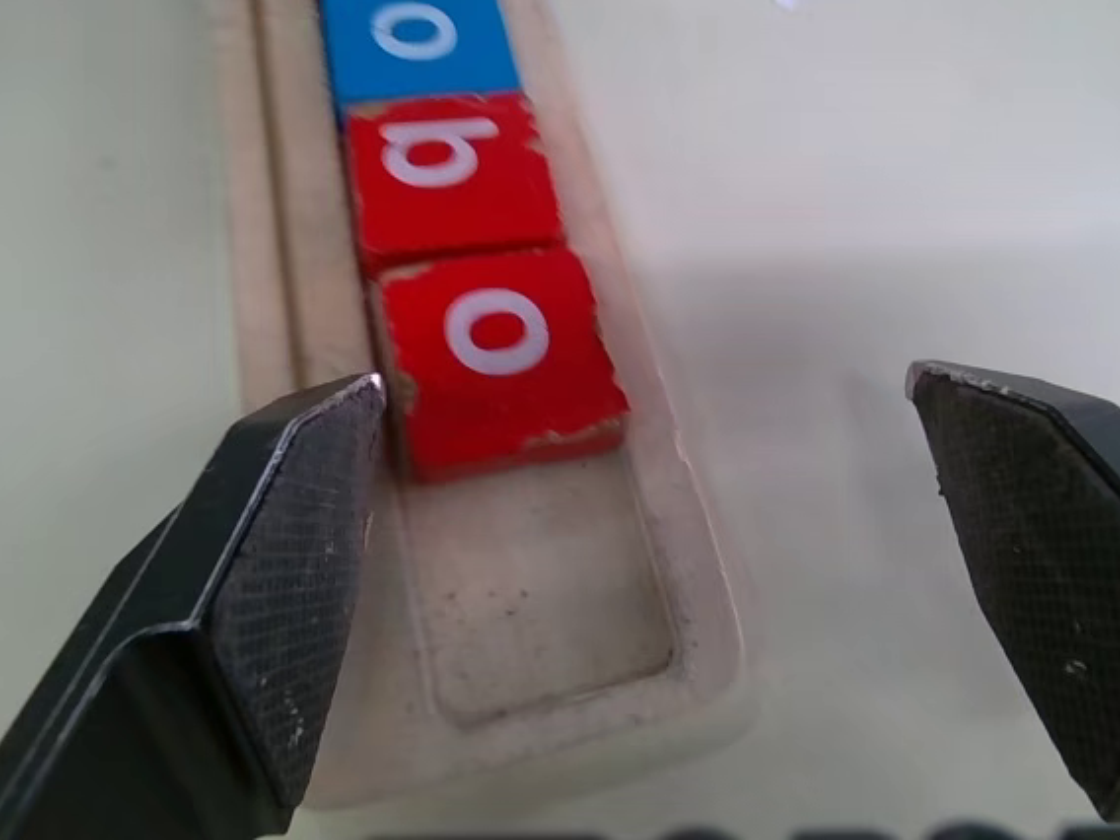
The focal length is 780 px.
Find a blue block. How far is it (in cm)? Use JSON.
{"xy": [411, 32], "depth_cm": 13.4}
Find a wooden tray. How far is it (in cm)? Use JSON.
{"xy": [547, 608], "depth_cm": 10.2}
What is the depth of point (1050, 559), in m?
0.074
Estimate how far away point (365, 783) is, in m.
0.090
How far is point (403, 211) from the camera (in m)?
0.118
